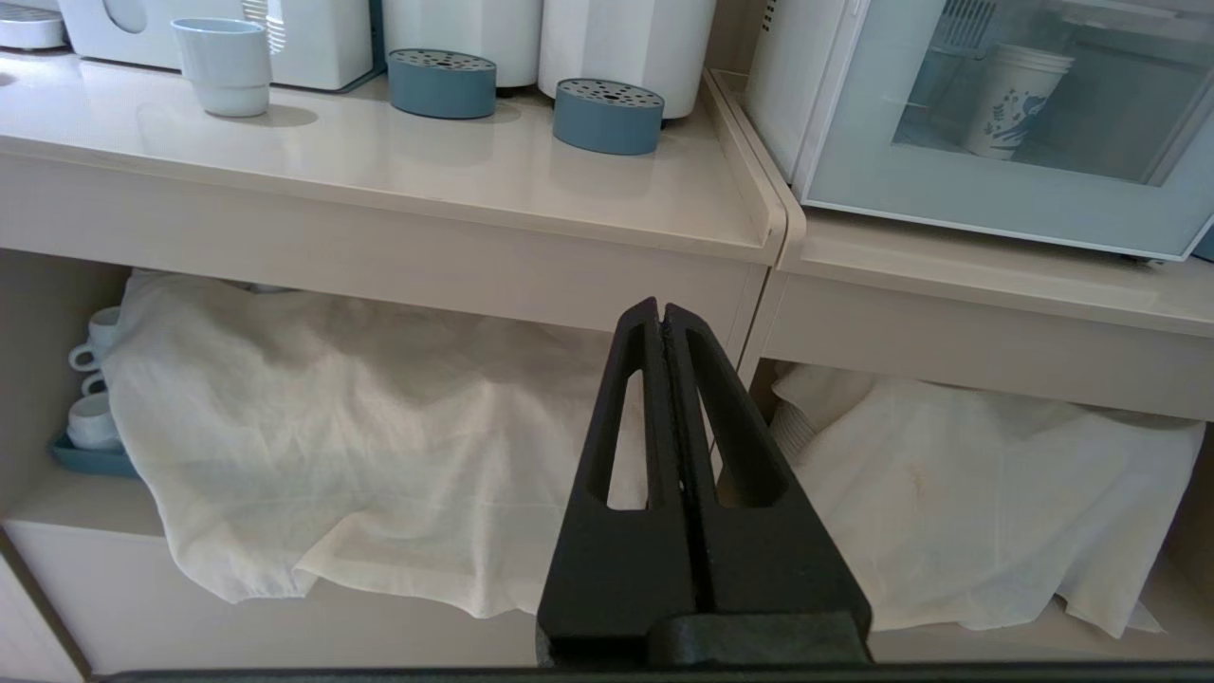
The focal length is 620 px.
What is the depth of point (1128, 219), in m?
0.565
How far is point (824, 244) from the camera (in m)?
0.534
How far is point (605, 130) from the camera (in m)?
0.643
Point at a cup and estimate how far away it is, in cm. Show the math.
Pixel: (1015, 99)
Edges: (983, 87), (1038, 114)
Size in pixels = √((1038 − 983)² + (114 − 87)²) = 61 px
Actual size ≈ 6.3 cm
Distance = focal length × actual size / size in pixels = 620 × 6.3 / 61 = 64.0 cm
